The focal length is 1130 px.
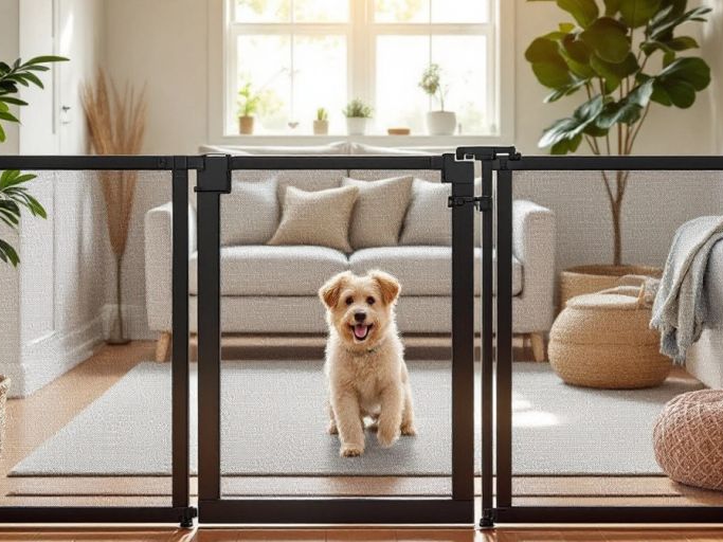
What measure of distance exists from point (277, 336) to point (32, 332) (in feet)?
1.85

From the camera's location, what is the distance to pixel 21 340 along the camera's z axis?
2591 mm

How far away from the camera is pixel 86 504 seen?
8.47 feet

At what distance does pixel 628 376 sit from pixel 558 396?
201 mm

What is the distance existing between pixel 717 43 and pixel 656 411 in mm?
3406

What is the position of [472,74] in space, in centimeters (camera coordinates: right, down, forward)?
(60, -106, 612)

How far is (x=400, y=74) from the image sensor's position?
20.0 feet

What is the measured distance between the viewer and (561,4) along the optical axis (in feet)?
17.8

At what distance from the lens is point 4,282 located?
255 centimetres

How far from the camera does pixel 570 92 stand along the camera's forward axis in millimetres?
5573

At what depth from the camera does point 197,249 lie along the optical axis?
257cm

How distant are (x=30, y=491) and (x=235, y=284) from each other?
0.67 meters

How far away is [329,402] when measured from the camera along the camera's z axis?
2.62 meters

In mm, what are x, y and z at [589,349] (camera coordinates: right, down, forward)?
(514, 178, 2580)

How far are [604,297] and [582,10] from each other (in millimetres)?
3146

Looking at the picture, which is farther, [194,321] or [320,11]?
[320,11]

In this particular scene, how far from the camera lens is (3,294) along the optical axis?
8.39ft

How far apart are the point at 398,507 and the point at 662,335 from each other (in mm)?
718

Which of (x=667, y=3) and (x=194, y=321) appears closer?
(x=194, y=321)

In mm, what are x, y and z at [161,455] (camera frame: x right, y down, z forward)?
(-458, 423, 2582)

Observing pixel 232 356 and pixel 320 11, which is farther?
pixel 320 11
